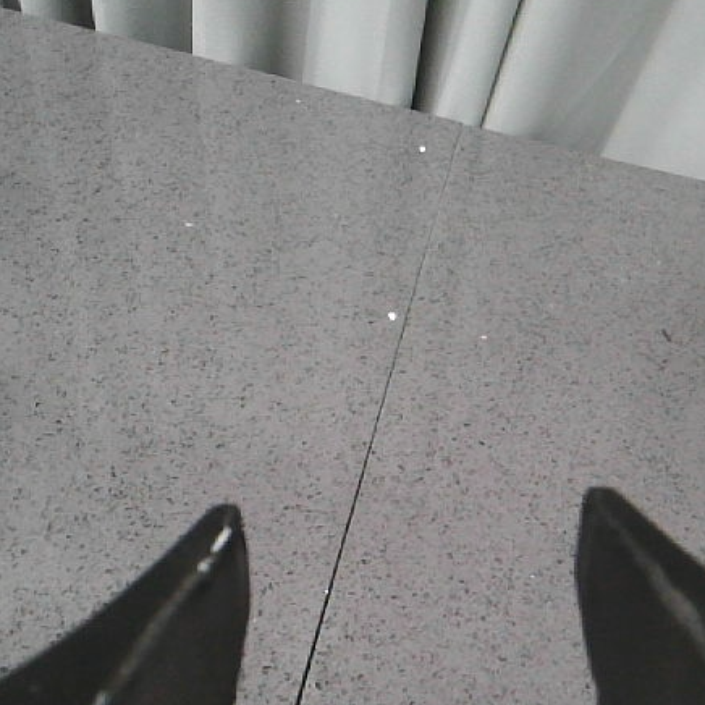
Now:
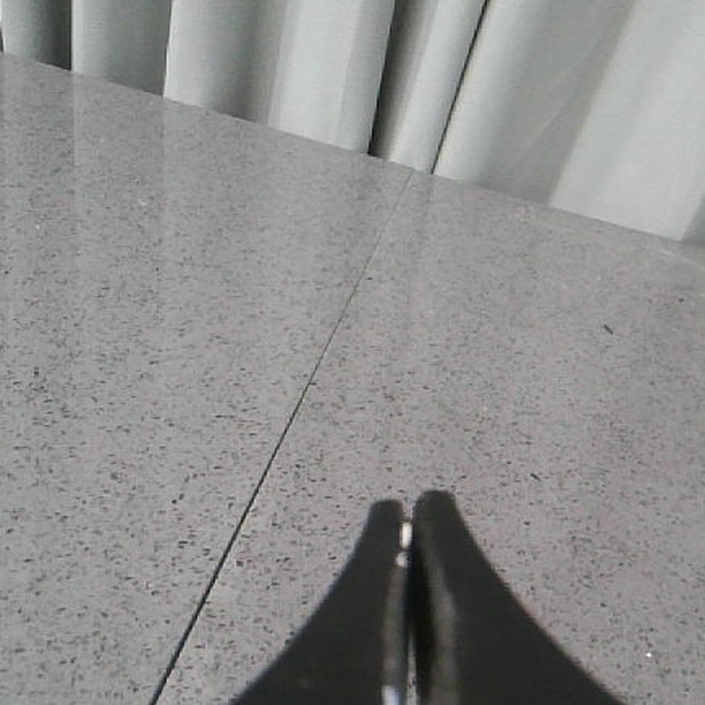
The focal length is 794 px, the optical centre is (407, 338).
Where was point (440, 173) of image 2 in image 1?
[490, 127]
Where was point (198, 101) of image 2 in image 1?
[228, 58]
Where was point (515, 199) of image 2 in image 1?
[571, 154]
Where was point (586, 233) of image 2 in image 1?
[647, 196]
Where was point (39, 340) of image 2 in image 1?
[110, 430]
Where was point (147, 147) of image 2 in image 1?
[185, 138]
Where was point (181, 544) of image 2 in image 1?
[264, 669]
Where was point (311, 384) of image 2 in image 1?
[370, 453]
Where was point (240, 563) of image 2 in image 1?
[318, 686]
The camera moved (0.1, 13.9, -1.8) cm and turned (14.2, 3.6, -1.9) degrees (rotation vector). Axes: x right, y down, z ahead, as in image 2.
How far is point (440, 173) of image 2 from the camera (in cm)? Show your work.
Match in image 1: (490, 127)
Lens distortion: small
Corrected for the turn = (490, 127) rotated by (-14.2, -3.6, 1.9) degrees = (441, 331)
Parallax in y = 331 − 173 = 158 px
Pixels from centre = 331 − 338 = -7 px
Depth = (focal length × move down − pixels from centre × move ahead) ÷ parallax = (794 × 13.9 − (-7) × (-1.8)) ÷ 158 = (11036.6 − 12.6) ÷ 158 = 11024 ÷ 158 = 69.8 cm
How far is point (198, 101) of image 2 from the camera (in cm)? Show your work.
Match in image 1: (228, 58)
Lens distortion: small
Corrected for the turn = (228, 58) rotated by (-14.2, -3.6, 1.9) degrees = (192, 257)
Parallax in y = 257 − 101 = 156 px
Pixels from centre = 257 − 338 = -81 px
Depth = (focal length × move down − pixels from centre × move ahead) ÷ parallax = (794 × 13.9 − (-81) × (-1.8)) ÷ 156 = (11036.6 − 145.8) ÷ 156 = 10890.8 ÷ 156 = 69.8 cm
